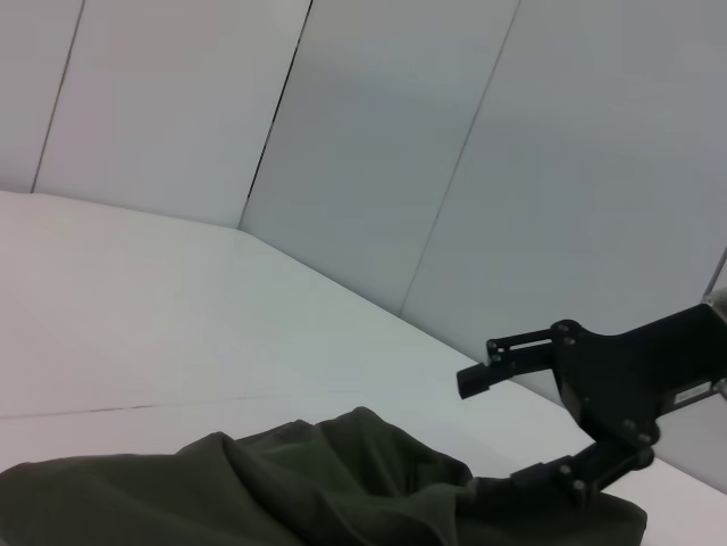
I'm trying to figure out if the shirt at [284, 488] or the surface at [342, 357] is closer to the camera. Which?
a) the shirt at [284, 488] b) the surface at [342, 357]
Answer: a
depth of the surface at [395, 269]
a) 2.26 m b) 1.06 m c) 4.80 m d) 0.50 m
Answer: b
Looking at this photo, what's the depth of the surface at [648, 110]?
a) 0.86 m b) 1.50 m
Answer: a
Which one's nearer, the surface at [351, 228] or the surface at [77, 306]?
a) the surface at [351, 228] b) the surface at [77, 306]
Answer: b
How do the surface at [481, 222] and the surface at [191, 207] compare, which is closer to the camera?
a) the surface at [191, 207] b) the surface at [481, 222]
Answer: b
